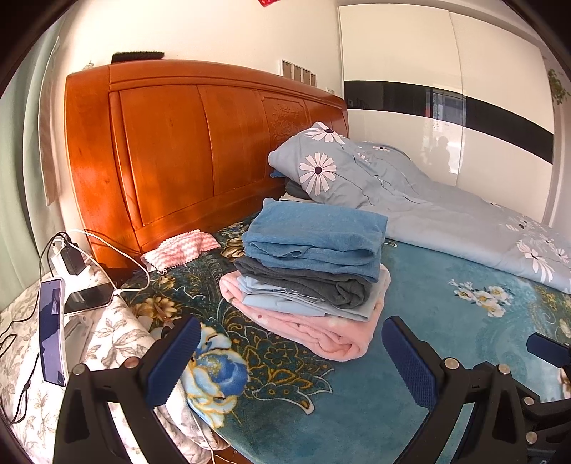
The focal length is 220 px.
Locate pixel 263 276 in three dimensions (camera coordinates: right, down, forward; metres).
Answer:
(-0.043, 0.043, 0.363)

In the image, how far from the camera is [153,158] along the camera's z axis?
45.4 cm

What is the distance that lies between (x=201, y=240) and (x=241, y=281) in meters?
0.303

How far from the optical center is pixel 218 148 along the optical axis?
2.032 feet

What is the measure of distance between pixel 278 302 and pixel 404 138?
1.828 meters

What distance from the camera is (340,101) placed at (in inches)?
52.43

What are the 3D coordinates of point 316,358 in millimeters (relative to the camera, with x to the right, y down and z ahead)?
(43, 171, 315)

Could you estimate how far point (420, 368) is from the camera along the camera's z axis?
0.219 ft

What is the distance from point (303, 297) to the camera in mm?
328

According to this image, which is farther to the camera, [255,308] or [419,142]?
[419,142]

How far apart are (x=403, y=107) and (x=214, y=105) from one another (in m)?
1.616

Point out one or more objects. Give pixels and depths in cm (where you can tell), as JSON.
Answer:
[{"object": "bed", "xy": [445, 321], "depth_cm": 35.7}, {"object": "wooden headboard", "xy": [186, 150], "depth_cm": 52.9}, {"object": "floral duvet", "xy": [410, 192]}, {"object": "pink-white cloth", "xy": [182, 247], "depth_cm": 54.6}]

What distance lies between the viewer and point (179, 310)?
388 mm

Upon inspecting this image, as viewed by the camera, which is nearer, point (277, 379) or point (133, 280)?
point (277, 379)

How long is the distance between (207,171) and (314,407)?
66.2cm

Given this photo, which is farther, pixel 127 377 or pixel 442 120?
pixel 442 120

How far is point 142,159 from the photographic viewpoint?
1.405 feet

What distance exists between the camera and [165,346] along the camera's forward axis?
7.4 centimetres
